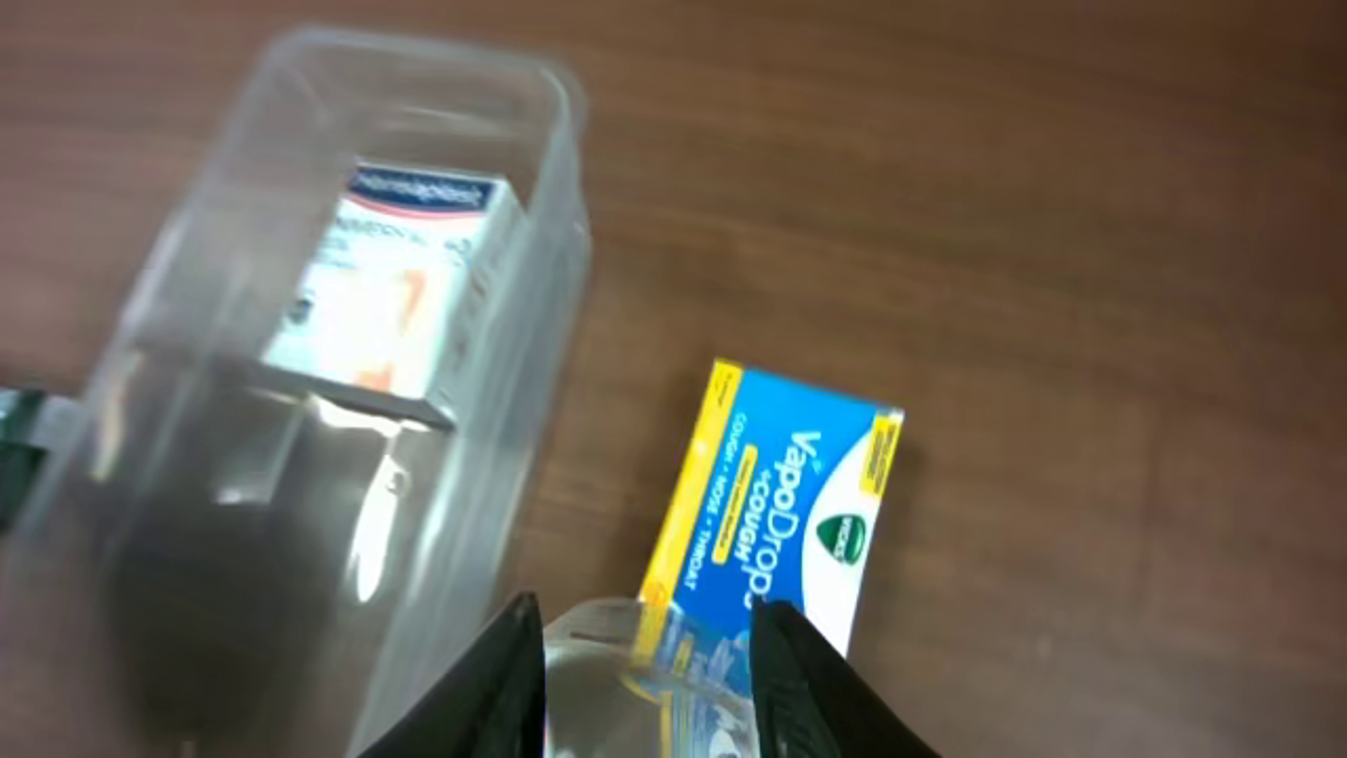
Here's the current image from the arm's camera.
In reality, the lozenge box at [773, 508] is 3 inches wide.
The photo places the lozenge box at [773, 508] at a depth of 10 inches.
